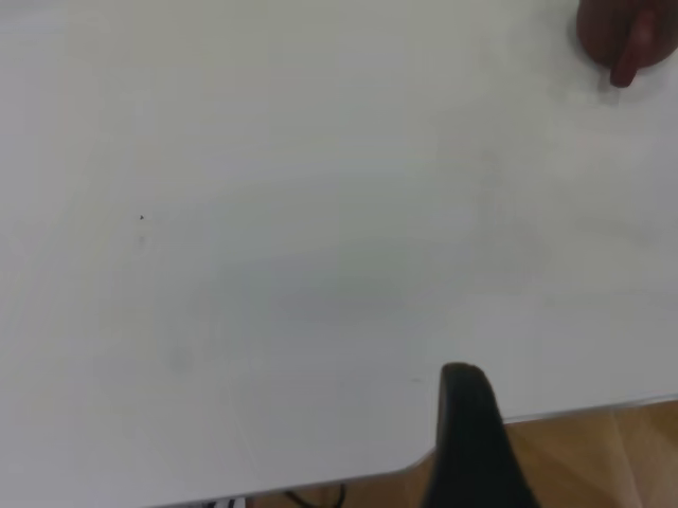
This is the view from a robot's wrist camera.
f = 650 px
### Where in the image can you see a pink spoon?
not in view

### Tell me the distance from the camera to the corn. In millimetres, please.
not in frame

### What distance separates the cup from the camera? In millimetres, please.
545

